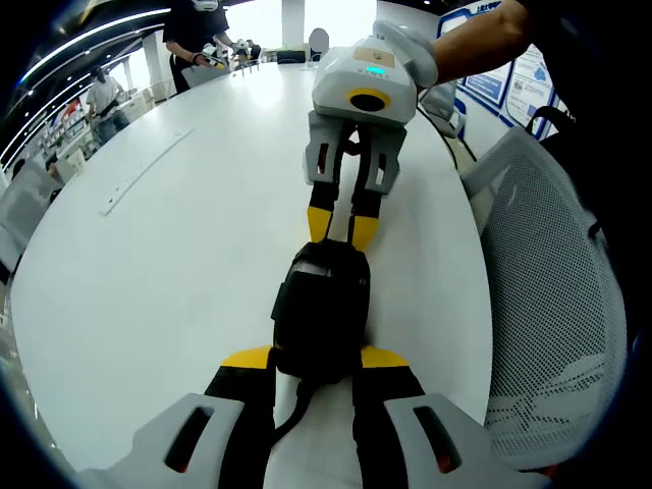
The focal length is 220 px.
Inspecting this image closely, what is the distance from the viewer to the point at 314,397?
13.3cm

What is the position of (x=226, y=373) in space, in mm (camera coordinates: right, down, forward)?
(-43, 56, 79)

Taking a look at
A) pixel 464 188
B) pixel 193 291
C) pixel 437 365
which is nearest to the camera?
pixel 437 365

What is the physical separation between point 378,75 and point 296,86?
0.745m

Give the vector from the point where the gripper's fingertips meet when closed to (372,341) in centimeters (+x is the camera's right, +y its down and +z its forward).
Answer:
(3.9, 1.9, 4.9)

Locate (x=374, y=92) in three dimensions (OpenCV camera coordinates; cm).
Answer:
(3.2, -9.4, 10.2)

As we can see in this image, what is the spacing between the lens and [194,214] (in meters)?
0.235

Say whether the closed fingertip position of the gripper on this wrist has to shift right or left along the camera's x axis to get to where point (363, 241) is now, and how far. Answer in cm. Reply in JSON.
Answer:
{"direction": "right", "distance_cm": 3.3}

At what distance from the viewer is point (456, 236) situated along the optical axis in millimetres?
235

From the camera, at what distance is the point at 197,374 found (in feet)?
0.448

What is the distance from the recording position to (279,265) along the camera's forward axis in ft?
0.662

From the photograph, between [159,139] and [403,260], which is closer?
[403,260]

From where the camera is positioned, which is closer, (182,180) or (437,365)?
(437,365)

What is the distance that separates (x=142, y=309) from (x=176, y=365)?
0.076 meters

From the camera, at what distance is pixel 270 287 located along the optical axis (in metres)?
0.189

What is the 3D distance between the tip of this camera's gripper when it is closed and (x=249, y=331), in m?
0.082

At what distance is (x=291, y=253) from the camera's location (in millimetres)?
211

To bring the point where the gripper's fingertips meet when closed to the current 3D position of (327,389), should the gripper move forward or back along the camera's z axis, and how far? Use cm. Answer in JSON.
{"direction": "forward", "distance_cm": 2.2}

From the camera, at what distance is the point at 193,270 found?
0.630 feet

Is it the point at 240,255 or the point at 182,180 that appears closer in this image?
the point at 240,255

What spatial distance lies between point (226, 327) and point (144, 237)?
17.8cm

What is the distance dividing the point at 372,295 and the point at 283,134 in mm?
327

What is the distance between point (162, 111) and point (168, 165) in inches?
24.52

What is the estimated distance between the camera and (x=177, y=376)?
132 millimetres

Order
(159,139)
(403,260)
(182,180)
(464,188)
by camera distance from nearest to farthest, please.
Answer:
(403,260) < (182,180) < (464,188) < (159,139)

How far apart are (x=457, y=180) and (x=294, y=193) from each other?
0.917ft

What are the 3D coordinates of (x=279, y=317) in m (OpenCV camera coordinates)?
(-0.018, 0.029, 0.087)
